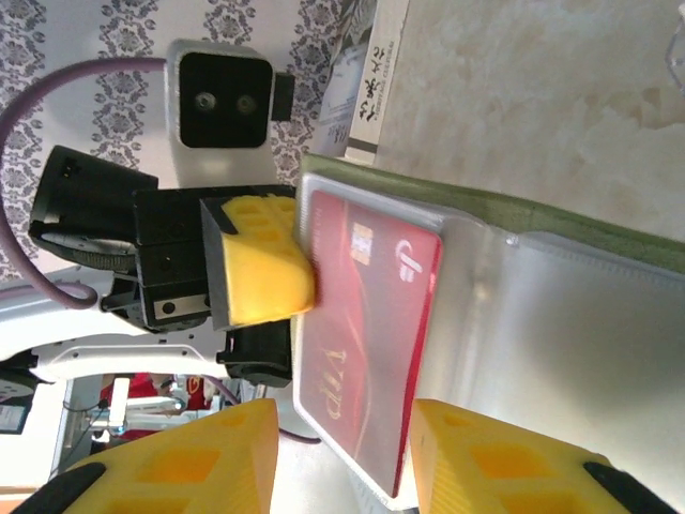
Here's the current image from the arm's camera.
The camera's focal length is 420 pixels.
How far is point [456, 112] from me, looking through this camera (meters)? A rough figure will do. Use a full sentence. Seen from the camera, point [456, 112] lies at a depth of 0.38 meters.
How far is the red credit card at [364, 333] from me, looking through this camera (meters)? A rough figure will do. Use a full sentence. Seen from the camera, the red credit card at [364, 333] lies at a depth of 0.13 meters.
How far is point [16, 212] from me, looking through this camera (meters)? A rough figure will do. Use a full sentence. Seen from the camera, point [16, 212] lies at a depth of 0.65 meters.
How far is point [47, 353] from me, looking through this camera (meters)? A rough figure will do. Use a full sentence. Seen from the camera, point [47, 353] lies at a depth of 0.41 meters.
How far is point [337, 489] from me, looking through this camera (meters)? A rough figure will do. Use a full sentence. Seen from the camera, point [337, 489] lies at a depth of 0.50 meters.
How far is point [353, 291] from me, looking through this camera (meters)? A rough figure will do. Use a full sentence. Seen from the camera, point [353, 291] lies at a depth of 0.13 meters.
